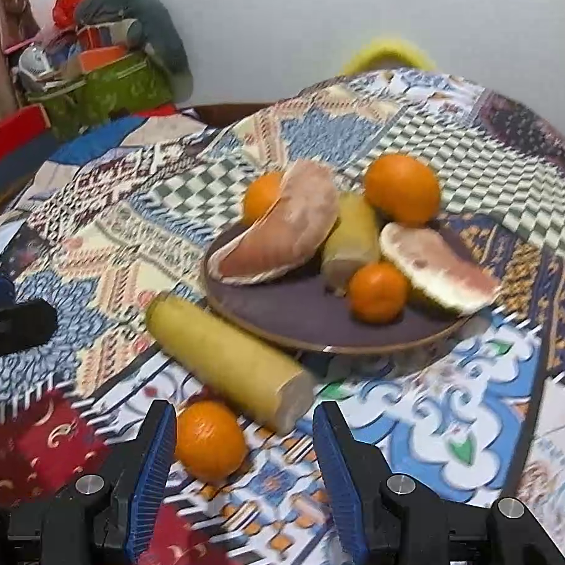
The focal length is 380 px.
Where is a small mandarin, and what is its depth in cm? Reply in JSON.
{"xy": [378, 292], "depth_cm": 19.9}
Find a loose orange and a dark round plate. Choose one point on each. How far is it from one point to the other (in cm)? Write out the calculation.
Loose orange: at (210, 439), depth ≈ 16.1 cm
Dark round plate: at (284, 318), depth ≈ 22.6 cm
Offset across the image ≈ 6.5 cm
Depth offset = 22.6 - 16.1 = 6.5 cm
Distance = sqrt(offset across the image^2 + depth offset^2) = sqrt(6.5^2 + 6.5^2) = 9.2 cm
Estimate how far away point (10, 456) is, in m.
0.19
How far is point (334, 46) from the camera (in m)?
1.11
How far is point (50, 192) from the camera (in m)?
0.76
